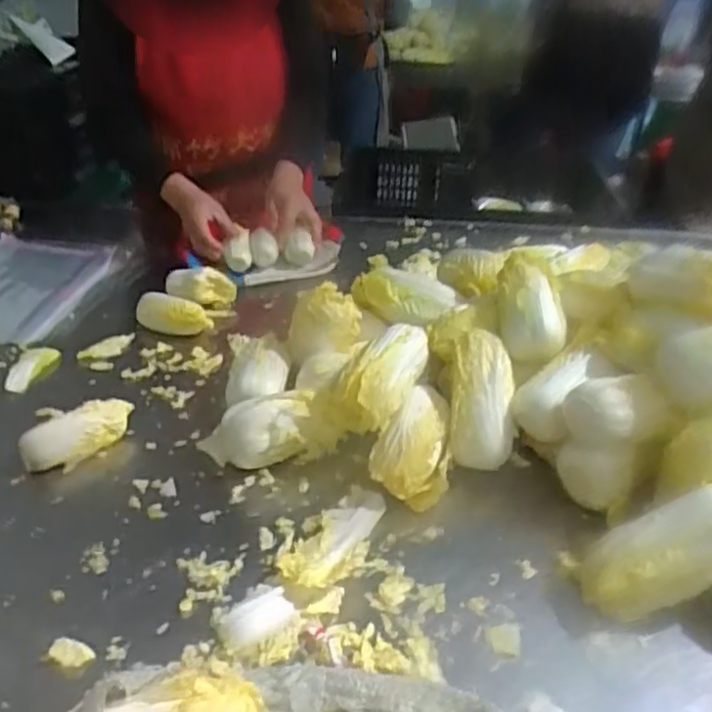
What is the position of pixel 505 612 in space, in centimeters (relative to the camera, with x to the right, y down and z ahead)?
(13.2, 22.7, 61.2)

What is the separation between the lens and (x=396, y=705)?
51.0 cm

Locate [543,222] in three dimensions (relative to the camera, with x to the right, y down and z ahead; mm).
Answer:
(361, -257, 1335)

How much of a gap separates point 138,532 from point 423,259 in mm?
696

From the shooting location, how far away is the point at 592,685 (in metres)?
0.565

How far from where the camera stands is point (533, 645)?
0.596 m

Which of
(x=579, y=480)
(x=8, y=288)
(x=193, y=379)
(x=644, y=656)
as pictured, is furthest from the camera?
(x=8, y=288)

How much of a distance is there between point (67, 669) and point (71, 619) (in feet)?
0.150

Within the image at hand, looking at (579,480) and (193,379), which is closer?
(579,480)

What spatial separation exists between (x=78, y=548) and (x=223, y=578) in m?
0.155

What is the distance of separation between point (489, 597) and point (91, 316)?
71.0cm

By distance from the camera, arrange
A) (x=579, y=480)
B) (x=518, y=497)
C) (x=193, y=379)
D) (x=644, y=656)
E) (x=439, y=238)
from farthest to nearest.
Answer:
(x=439, y=238) > (x=193, y=379) > (x=518, y=497) > (x=579, y=480) > (x=644, y=656)

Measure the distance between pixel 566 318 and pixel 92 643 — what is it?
57.3 centimetres

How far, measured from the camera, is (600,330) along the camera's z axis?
2.442 ft

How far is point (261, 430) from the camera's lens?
0.731 metres

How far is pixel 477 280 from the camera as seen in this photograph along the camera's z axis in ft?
2.913

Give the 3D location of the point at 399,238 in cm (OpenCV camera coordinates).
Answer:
(8.4, -22.8, 133.9)

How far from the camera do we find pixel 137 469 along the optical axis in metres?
0.769

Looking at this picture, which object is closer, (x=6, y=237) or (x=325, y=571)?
(x=325, y=571)

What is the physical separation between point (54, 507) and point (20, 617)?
144 millimetres

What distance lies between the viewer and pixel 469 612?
61.5 centimetres

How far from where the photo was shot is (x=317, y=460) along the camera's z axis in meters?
0.778

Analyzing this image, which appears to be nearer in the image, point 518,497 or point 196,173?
point 518,497
